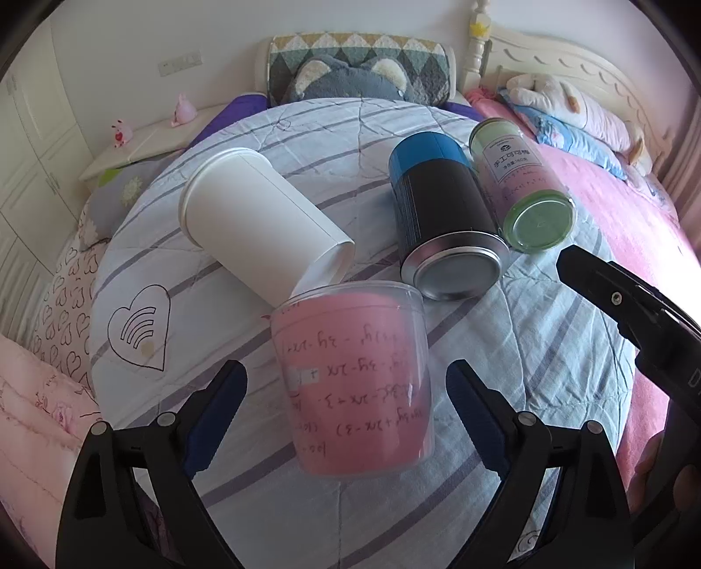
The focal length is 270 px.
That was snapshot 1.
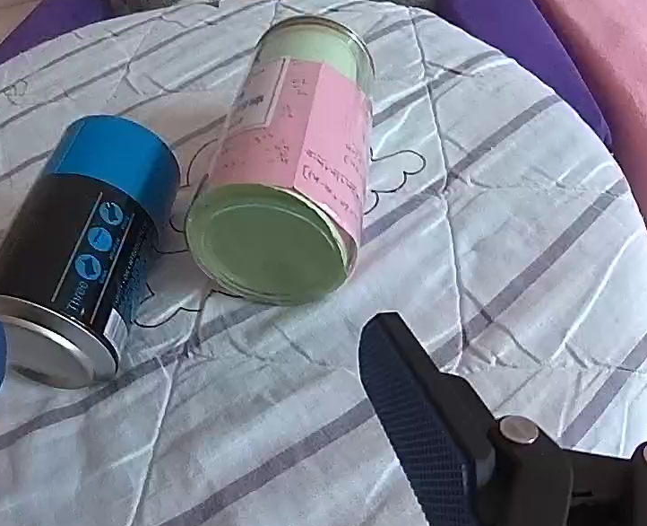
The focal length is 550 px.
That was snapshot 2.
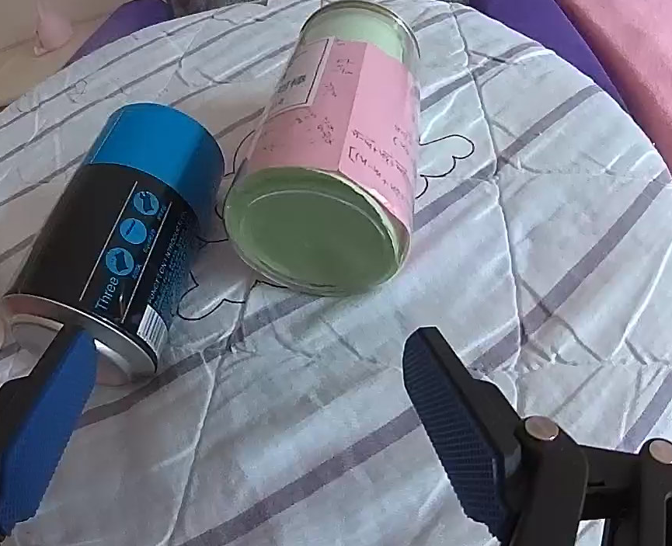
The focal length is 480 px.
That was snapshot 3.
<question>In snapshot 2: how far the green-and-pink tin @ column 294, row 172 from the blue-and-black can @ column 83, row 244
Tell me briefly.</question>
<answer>That's roughly 83 mm.</answer>
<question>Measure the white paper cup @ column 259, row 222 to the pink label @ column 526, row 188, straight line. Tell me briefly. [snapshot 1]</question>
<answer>Looks like 178 mm.</answer>
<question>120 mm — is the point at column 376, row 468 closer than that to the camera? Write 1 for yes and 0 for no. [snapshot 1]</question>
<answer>1</answer>
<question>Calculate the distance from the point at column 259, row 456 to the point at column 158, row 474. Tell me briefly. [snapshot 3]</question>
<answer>I get 38 mm.</answer>
